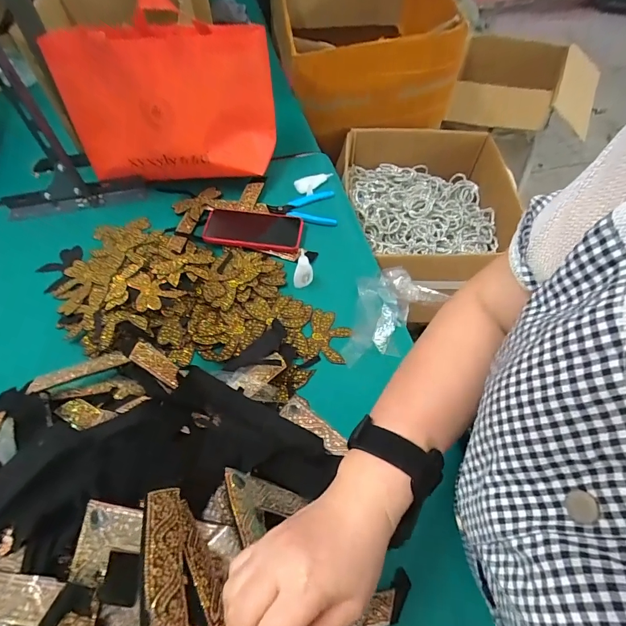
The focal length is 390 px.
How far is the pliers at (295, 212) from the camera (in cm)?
72.2
